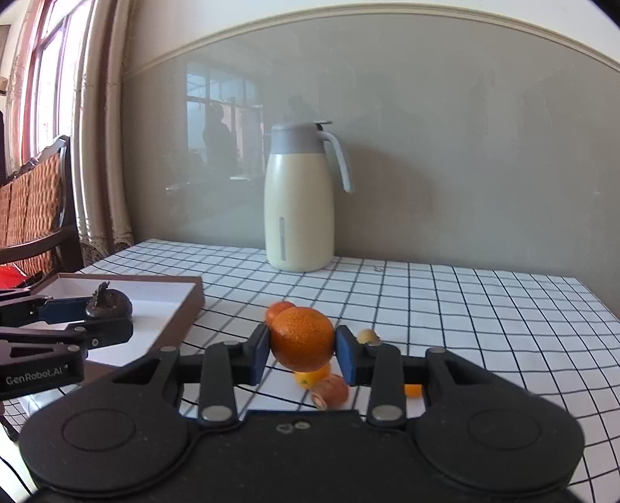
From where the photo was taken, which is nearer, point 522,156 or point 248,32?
point 522,156

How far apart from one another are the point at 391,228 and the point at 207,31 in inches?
28.16

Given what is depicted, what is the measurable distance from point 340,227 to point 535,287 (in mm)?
442

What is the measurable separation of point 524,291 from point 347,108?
1.662 feet

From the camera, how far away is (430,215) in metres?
0.552

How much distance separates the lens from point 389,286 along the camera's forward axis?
0.482 metres

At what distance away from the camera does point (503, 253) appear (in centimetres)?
51.7

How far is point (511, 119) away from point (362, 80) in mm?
327

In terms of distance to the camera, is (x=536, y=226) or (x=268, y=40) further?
(x=268, y=40)

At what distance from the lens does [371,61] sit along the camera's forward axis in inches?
18.98

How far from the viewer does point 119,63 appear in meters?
0.595

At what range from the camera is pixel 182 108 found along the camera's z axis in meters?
0.656

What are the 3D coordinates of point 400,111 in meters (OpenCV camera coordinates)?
(0.194, -0.306, 0.504)

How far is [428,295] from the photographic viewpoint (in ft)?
1.453

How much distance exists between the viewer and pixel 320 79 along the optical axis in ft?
1.738

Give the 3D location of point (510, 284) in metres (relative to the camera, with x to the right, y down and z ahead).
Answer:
(0.400, 0.041, 0.455)
